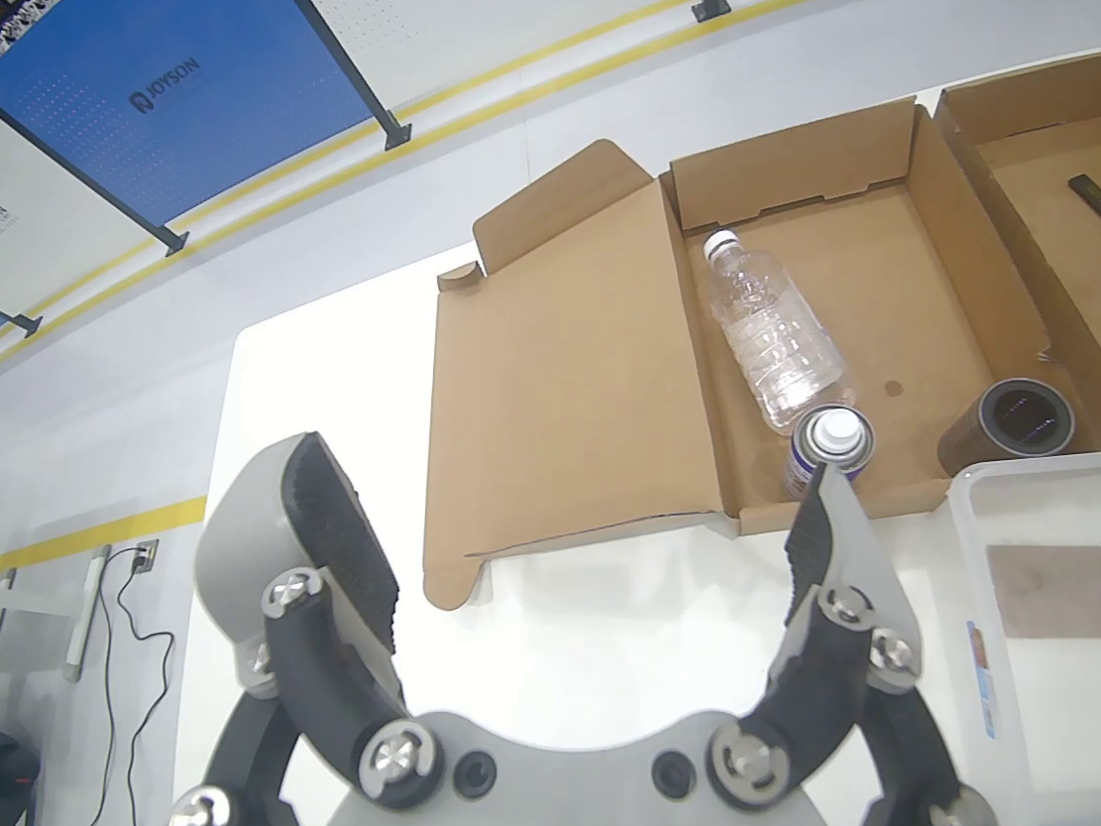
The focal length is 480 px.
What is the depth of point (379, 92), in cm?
208.3
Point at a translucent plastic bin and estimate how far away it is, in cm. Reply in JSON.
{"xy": [1074, 576], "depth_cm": 28.4}
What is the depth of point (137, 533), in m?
1.71
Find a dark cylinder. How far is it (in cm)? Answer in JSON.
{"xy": [1017, 416], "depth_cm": 27.4}
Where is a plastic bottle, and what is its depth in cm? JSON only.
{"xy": [788, 358], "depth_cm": 33.7}
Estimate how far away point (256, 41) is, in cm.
181.0
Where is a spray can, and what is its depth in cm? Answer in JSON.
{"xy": [836, 434], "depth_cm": 25.9}
